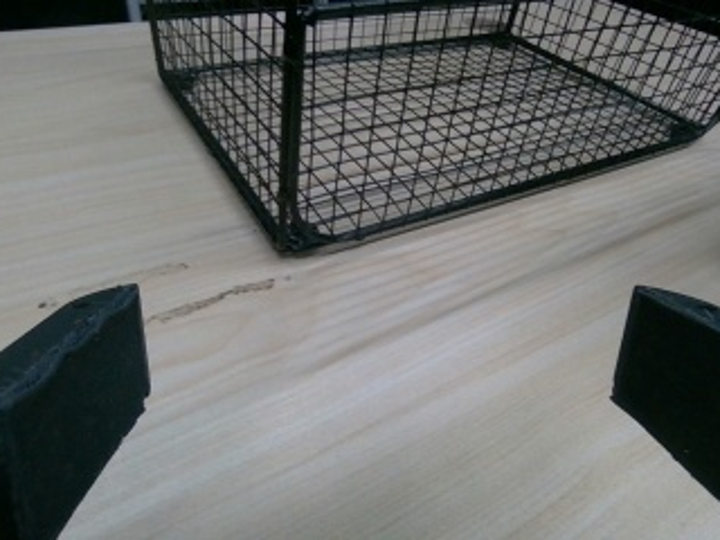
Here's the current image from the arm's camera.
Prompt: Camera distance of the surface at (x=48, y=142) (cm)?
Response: roughly 27.2 centimeters

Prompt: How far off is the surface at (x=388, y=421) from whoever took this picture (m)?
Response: roughly 0.165 meters

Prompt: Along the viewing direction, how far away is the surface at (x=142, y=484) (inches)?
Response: roughly 5.5 inches

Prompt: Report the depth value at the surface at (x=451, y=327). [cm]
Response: roughly 20.0 centimeters

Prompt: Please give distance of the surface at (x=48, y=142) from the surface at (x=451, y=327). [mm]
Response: roughly 247 millimeters

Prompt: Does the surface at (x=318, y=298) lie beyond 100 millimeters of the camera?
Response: yep

